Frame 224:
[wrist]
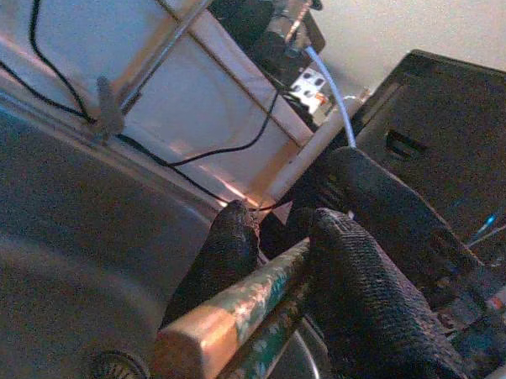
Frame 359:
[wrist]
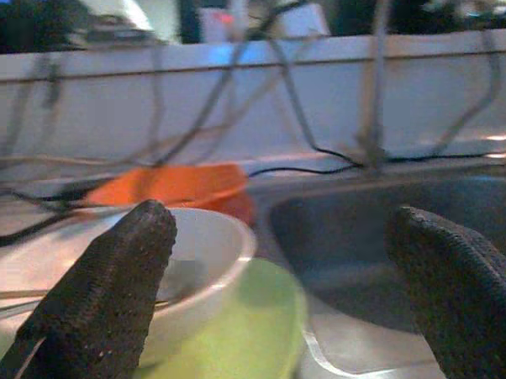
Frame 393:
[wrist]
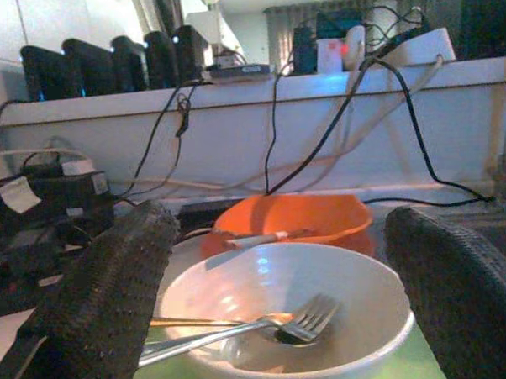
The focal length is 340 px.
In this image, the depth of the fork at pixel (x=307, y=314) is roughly 259 millimeters.
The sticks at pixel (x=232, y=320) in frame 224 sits 58 millimeters from the camera.
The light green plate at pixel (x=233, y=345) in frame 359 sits 222 millimeters from the camera.
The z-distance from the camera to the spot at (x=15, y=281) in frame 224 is 394 millimeters.
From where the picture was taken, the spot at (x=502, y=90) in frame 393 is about 524 millimeters away.
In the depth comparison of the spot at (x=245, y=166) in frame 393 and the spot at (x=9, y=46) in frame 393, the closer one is the spot at (x=245, y=166) in frame 393.
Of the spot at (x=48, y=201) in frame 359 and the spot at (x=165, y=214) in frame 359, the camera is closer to the spot at (x=165, y=214) in frame 359.
